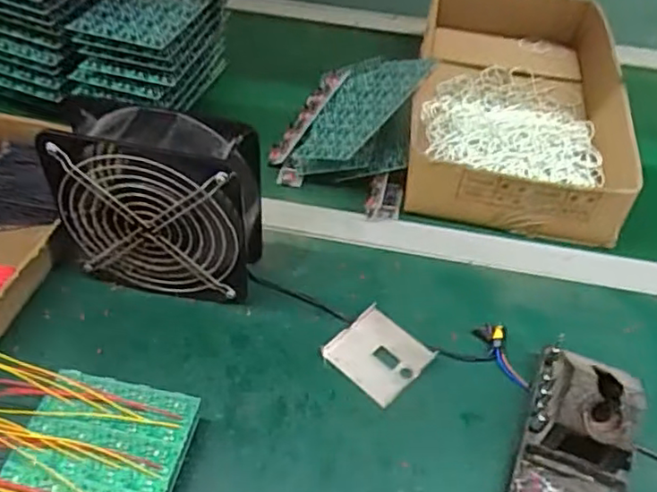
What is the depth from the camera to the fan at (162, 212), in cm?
49.2
